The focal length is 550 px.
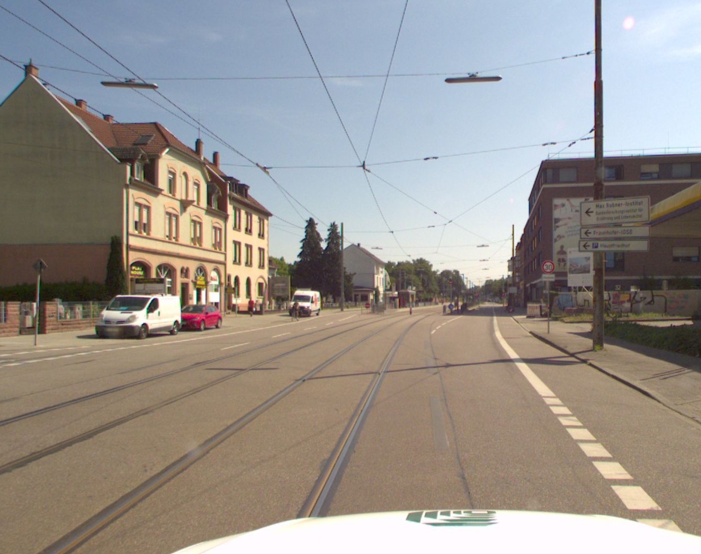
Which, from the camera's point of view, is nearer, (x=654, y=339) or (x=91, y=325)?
(x=654, y=339)

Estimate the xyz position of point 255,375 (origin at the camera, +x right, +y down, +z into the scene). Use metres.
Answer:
(-1.85, 2.00, 11.69)

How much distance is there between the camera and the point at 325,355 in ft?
51.5

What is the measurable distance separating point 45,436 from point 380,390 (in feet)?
15.2

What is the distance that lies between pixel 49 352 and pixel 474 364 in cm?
1313

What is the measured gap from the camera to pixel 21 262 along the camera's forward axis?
40116 mm

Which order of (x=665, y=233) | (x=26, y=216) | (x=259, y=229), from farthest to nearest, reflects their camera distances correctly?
(x=259, y=229) → (x=26, y=216) → (x=665, y=233)

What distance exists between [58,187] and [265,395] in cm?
3602

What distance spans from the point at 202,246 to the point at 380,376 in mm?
41196

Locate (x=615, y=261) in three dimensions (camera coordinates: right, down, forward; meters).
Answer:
(29.92, -1.83, 58.03)

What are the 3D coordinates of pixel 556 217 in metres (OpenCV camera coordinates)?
(23.72, -6.77, 60.22)

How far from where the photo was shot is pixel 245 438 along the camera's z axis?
627cm

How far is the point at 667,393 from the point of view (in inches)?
327

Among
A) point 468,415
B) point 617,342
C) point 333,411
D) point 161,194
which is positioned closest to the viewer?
point 468,415

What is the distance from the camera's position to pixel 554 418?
678 centimetres

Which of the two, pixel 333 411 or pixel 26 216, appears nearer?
pixel 333 411

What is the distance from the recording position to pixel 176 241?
150 ft

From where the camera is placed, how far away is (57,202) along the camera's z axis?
39844 millimetres

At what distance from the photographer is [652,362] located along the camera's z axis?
468 inches

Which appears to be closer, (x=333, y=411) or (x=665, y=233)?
(x=333, y=411)

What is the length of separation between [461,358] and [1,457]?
10347 millimetres

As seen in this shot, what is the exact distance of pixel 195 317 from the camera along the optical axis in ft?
105

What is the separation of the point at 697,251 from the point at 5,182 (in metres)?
61.7
